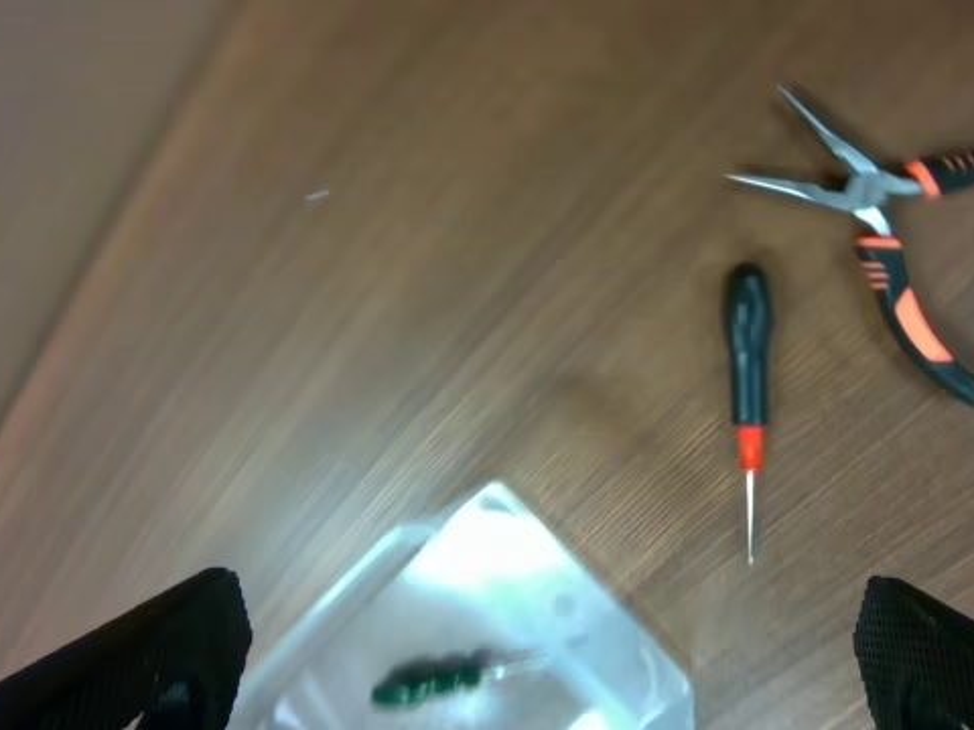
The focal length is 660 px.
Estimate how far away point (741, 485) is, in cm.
33.3
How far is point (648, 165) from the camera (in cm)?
32.5
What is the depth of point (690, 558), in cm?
34.6
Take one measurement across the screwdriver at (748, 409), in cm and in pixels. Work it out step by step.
Actual size: about 15.3 cm
Opposite edges: (748, 262), (748, 562)
Size in the image = 562 - 262 = 300 px
